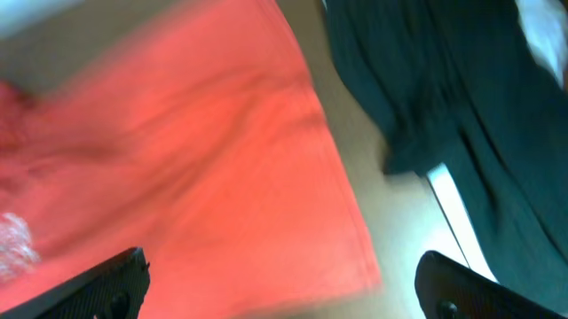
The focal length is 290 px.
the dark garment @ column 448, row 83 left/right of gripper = right
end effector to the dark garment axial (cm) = 34.3
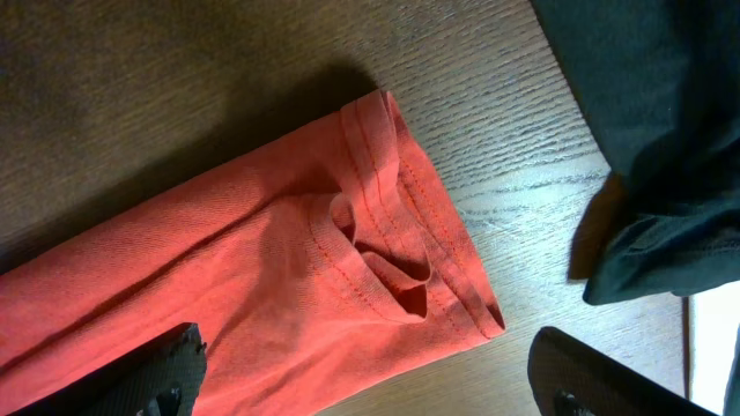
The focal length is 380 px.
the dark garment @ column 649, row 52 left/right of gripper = right
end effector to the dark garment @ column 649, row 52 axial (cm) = 7.6
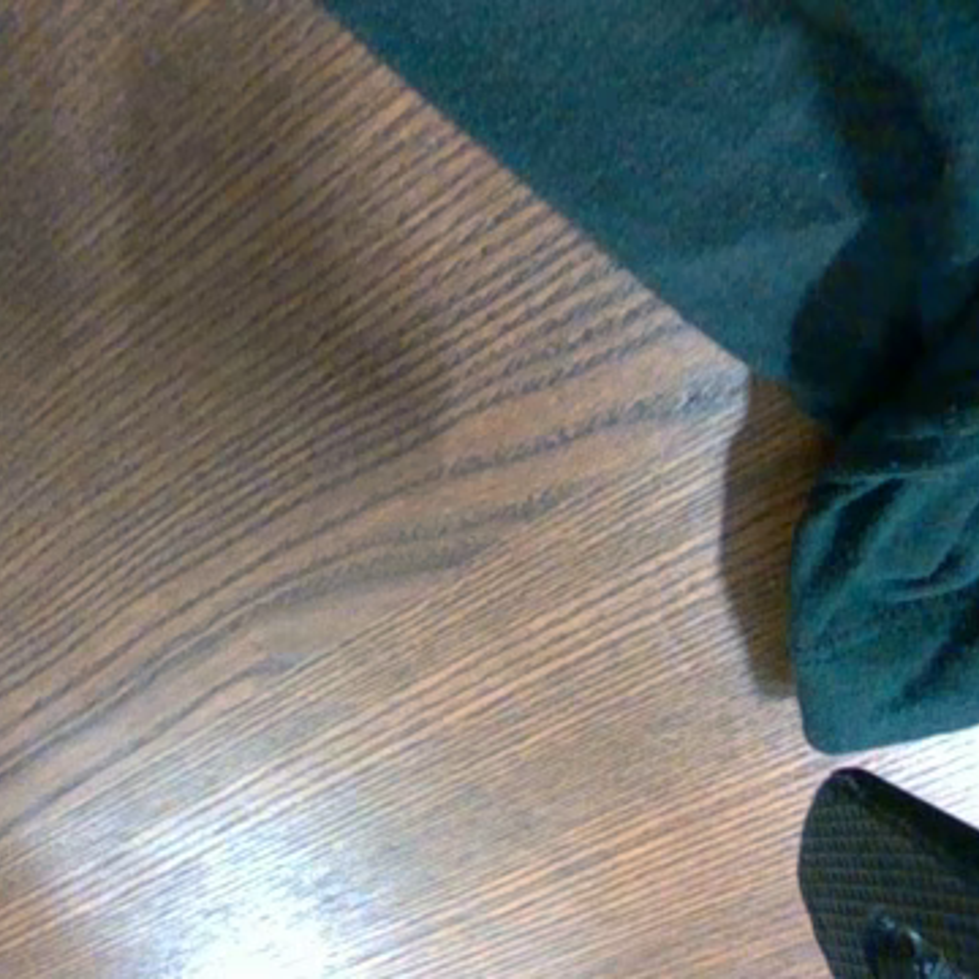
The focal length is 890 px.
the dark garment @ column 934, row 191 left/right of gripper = right
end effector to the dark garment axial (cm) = 4.7
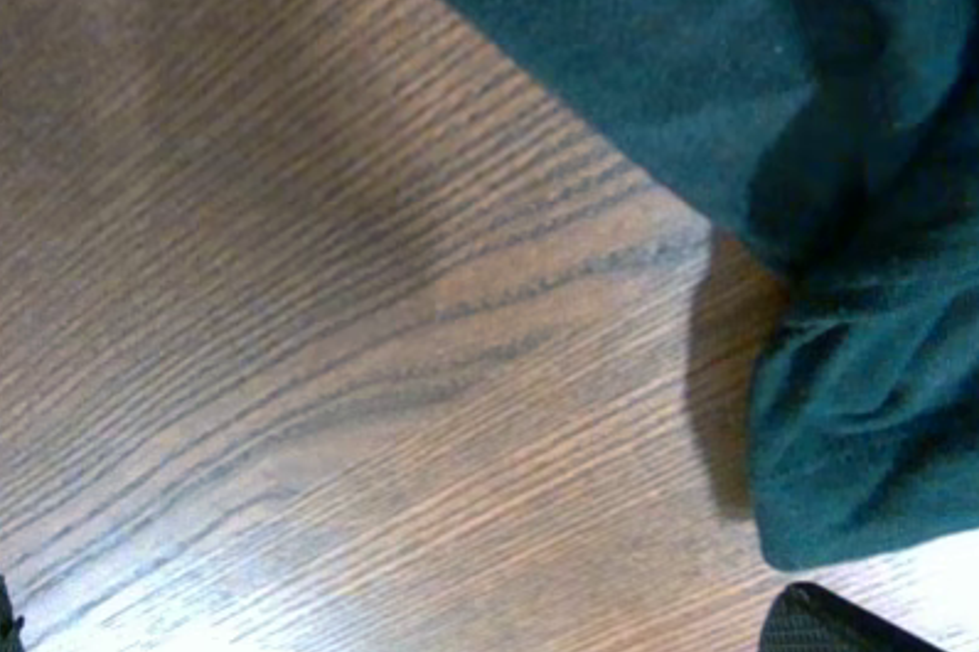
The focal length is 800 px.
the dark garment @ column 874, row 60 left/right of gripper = right
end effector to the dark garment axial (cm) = 4.9
